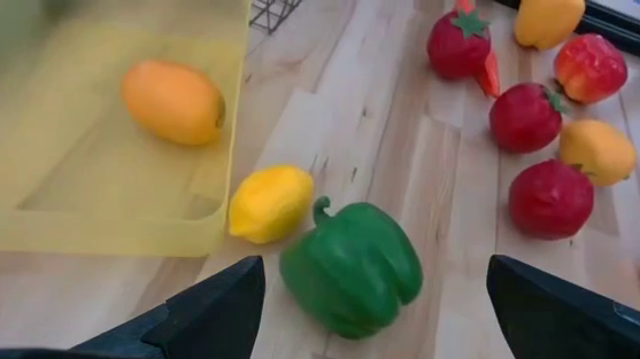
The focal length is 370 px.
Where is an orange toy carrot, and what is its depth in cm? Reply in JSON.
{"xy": [488, 78], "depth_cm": 42.5}
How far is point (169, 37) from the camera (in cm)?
36.6
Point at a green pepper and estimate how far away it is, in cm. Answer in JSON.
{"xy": [351, 265], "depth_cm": 21.0}
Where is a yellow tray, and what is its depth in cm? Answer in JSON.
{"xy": [87, 187], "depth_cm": 27.0}
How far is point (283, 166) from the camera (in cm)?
26.8
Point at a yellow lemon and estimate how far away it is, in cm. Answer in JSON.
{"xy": [271, 200], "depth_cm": 25.0}
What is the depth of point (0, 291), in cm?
22.5
